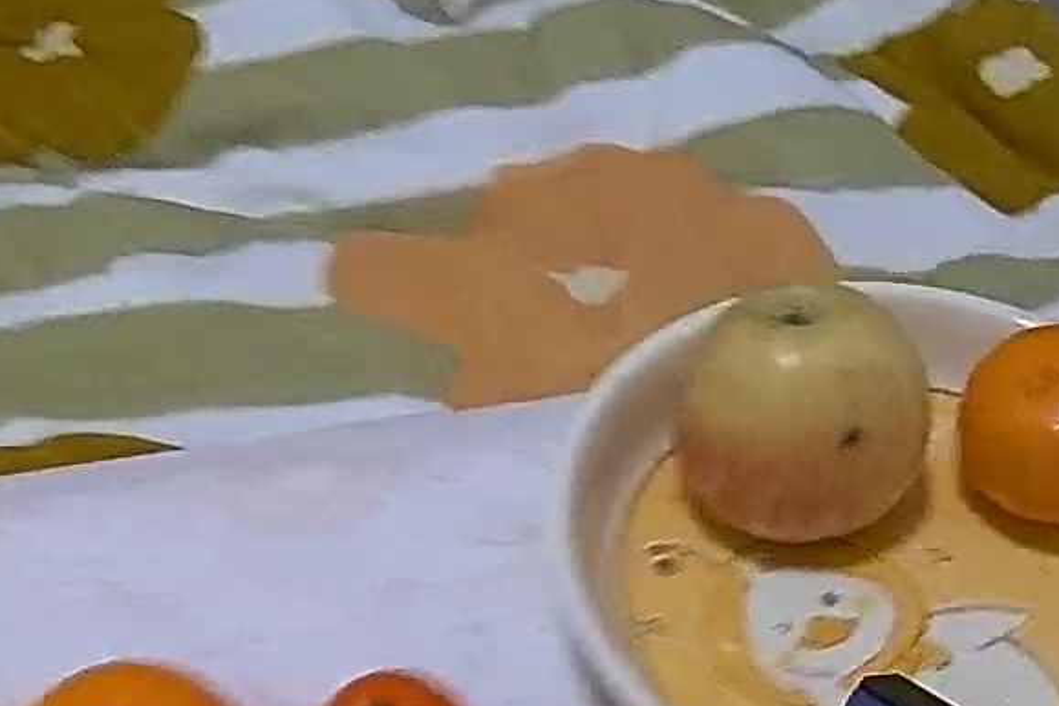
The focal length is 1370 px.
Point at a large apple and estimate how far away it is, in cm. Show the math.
Pixel: (805, 406)
Edges: (802, 286), (802, 542)
Size in the image = 542 − 286 = 256 px
Actual size ≈ 6.9 cm
Distance = focal length × actual size / size in the image = 1370 × 6.9 / 256 = 36.9 cm
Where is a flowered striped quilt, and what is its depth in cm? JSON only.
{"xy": [225, 160], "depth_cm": 87.6}
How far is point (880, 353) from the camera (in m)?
0.34
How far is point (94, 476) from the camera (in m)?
0.42
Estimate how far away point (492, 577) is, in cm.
37.9
